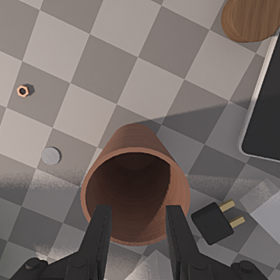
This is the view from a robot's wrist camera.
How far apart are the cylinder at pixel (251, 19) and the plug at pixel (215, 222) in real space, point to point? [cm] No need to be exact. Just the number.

19

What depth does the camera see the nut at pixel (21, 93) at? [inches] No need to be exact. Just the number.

11

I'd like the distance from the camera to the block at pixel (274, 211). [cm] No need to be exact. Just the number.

28

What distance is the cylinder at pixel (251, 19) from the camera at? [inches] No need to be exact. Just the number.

9

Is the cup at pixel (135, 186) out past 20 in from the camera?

No

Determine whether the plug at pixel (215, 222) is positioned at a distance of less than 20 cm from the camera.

No

